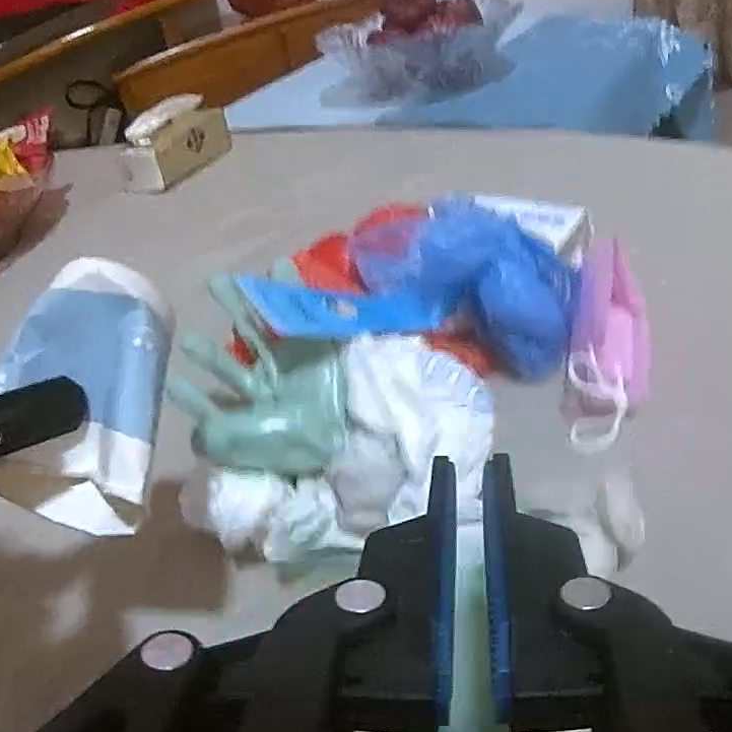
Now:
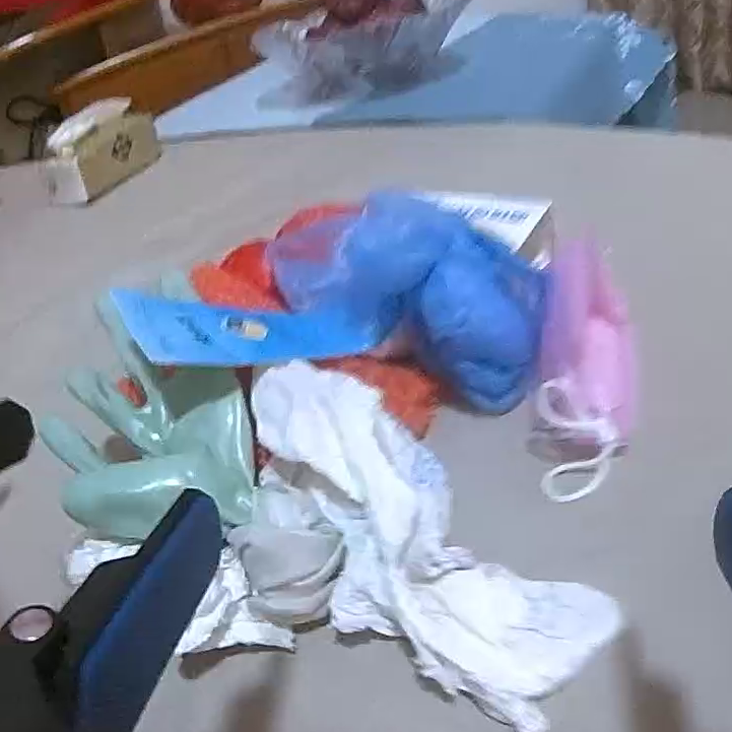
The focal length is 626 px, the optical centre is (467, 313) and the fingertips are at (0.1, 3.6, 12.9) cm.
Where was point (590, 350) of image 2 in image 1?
[610, 332]
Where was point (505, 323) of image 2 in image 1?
[545, 310]
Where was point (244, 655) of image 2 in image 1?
[336, 556]
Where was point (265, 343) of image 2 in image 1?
[357, 321]
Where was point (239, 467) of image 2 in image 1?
[334, 415]
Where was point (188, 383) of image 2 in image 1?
[295, 349]
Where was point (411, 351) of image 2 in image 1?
[470, 330]
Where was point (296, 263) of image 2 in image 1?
[375, 255]
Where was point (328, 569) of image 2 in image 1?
[401, 491]
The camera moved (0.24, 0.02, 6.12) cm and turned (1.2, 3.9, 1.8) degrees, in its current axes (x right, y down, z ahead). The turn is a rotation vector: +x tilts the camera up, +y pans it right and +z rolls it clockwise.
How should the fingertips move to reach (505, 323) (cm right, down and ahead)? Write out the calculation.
Match in image 1: (545, 310)
Lens distortion: small
Without the rotation = (545, 310) rotated by (-1.2, -3.9, -1.8) degrees = (502, 321)
Disparity in x = 502 - 505 = -3 px, too small to triangulate
Depth ≈ 23.0 cm
Right of the camera = (x - centre x) * depth / focal length = (505 - 467) * 23.0 / 626 = 1.4 cm
Down from the camera = (y - centre y) * depth / focal length = (323 - 313) * 23.0 / 626 = 0.4 cm
Offset = (right, down, depth) - fingertips = (1.4, 0.4, 23.0) - (0.1, 3.6, 12.9) = (1.3, -3.2, 10.1) cm
If I closed now, would that point be between the fingertips? no
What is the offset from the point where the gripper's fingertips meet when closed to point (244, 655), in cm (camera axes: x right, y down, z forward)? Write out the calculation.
Match in image 1: (336, 556)
Lens distortion: too large to triangulate
Depth ≈ 16.8 cm
Right of the camera ≈ -7.1 cm
Down from the camera ≈ 10.9 cm
Offset = (right, down, depth) - fingertips = (-7.1, 10.9, 16.8) - (0.1, 3.6, 12.9) = (-7.2, 7.3, 3.9) cm
If I closed now, would that point be between the fingertips? no
